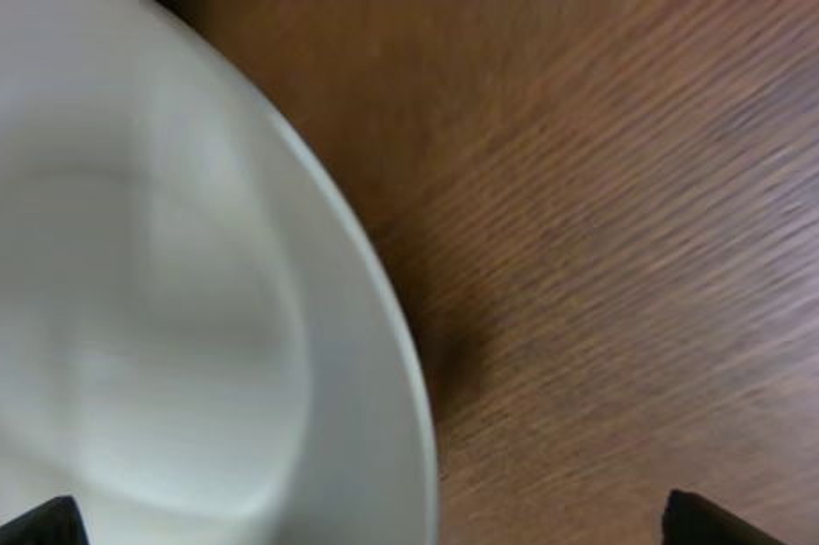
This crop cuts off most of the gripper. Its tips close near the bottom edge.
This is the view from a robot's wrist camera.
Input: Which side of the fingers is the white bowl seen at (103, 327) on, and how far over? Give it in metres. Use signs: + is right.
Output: -0.076
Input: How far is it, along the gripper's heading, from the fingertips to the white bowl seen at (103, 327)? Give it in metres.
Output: 0.080
